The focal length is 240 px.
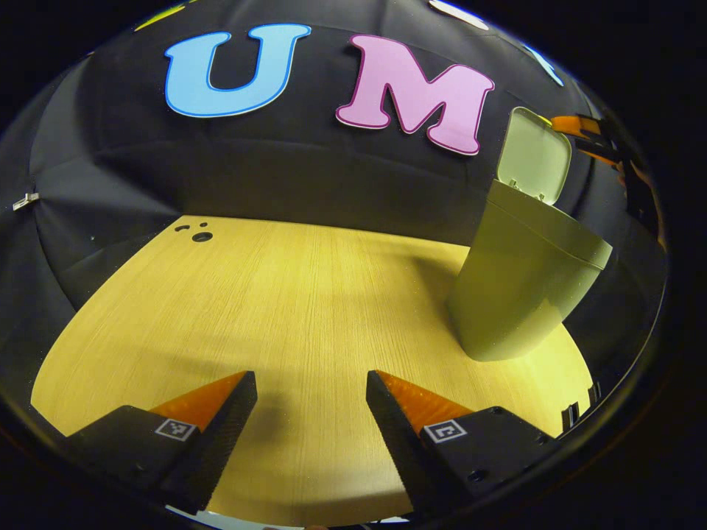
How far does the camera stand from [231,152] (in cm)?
44.5

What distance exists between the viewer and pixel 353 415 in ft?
0.741

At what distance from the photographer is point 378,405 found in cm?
11.5

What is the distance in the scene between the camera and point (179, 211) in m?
0.545

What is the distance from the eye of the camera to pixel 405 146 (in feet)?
1.565

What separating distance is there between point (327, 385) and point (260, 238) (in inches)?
17.19

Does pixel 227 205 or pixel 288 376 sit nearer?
pixel 288 376

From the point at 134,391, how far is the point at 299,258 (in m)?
0.433

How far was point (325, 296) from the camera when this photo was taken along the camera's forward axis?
41.5 cm

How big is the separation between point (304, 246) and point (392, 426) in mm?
509

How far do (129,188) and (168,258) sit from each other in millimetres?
329

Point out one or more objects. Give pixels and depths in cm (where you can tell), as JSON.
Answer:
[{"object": "pale green garbage bin", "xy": [521, 294]}, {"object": "black cloth wall", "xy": [278, 169], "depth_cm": 50.4}, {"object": "bare wooden desk", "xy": [278, 294], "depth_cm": 39.2}]

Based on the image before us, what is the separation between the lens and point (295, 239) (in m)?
0.584

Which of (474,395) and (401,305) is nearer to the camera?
(474,395)

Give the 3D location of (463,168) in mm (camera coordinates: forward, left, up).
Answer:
(514, -295, 277)

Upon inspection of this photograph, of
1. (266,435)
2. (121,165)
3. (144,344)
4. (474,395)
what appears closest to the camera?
(266,435)

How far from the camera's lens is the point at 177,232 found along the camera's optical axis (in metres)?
0.508

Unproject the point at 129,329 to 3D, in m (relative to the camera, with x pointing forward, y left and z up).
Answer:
(0.222, 0.331, -0.112)
